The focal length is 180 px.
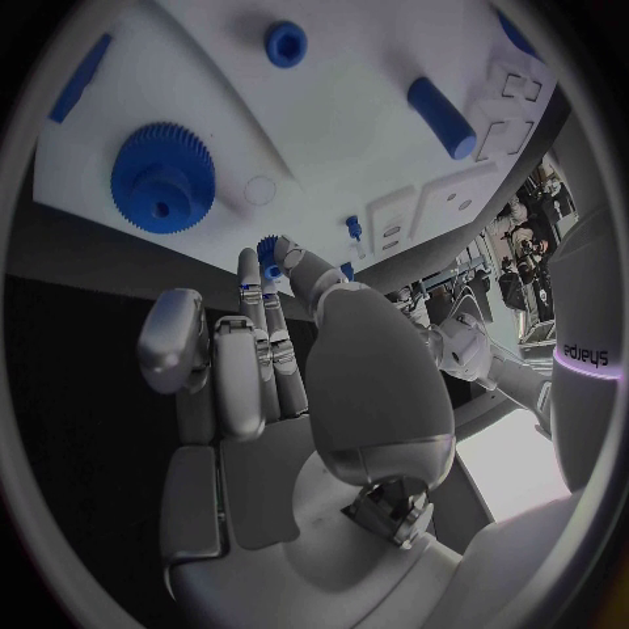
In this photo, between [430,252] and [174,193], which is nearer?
[174,193]

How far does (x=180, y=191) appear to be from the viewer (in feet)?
0.207

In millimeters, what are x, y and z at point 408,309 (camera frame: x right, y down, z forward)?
(911, -33, 1491)

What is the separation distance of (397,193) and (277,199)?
0.116 metres

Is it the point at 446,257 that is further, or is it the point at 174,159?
the point at 446,257

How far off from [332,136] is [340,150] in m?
0.012

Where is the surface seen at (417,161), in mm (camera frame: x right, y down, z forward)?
(91, -103, 112)

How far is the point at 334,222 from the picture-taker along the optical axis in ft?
0.550

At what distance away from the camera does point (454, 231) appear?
0.900 feet

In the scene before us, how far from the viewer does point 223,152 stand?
74 millimetres

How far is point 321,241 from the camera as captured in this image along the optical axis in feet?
0.635

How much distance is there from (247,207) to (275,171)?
33 millimetres

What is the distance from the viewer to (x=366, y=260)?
282mm

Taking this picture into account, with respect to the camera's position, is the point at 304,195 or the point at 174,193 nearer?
the point at 174,193

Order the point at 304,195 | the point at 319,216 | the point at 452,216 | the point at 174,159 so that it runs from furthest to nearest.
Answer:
1. the point at 452,216
2. the point at 319,216
3. the point at 304,195
4. the point at 174,159

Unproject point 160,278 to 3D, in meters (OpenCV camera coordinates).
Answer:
(-0.162, -0.031, 0.149)

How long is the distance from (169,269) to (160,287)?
38 mm

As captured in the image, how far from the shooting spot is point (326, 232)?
18.0 cm

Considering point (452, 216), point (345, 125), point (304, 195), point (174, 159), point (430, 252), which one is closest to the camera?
point (174, 159)

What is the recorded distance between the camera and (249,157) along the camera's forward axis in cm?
8.4

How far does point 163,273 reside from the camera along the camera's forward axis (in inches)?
5.72

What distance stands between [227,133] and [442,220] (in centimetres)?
27.9

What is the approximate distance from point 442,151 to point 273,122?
142 mm
